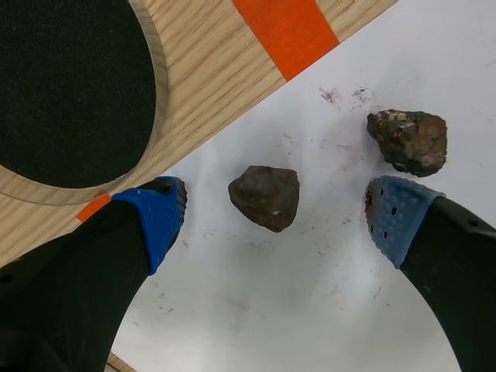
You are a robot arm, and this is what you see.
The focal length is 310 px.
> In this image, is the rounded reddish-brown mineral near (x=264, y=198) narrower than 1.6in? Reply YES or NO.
YES
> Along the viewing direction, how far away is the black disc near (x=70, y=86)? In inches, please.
Around 4.1in.
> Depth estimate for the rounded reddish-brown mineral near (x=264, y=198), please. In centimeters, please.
9.9cm.
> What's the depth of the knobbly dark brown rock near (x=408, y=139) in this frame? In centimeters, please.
It's 8.7cm away.
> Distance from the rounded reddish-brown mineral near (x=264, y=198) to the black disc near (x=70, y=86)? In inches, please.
Roughly 3.0in.
